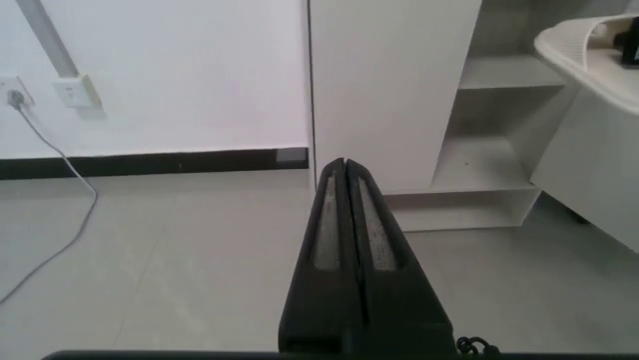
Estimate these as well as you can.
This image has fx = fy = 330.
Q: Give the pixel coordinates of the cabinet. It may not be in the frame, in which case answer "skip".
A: (399,90)
